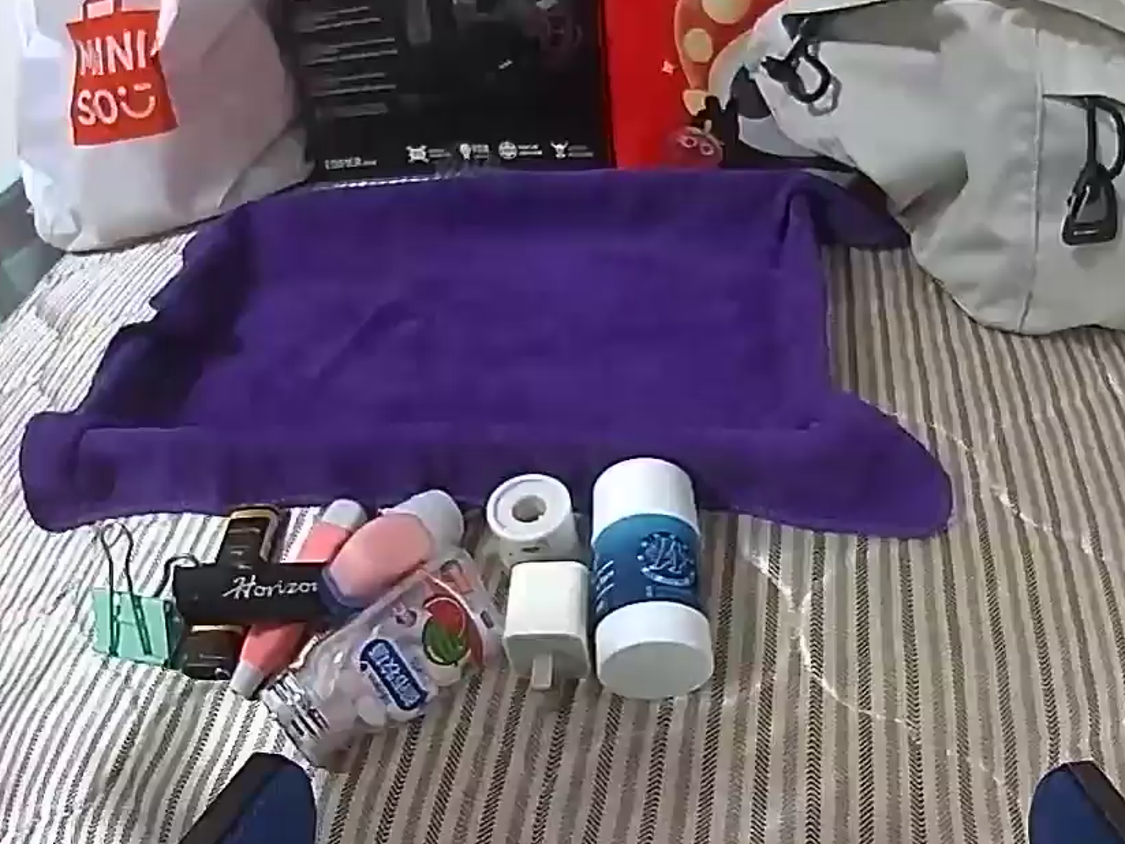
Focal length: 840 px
<question>To nest the grey Nike pouch onto the white charger, which horizontal direction must the grey Nike pouch move as the camera sees it: right or left?</question>
<answer>left</answer>
<question>Which has fewer pixel columns between it and the image's left edge: the grey Nike pouch or the tape roll?</question>
<answer>the tape roll</answer>
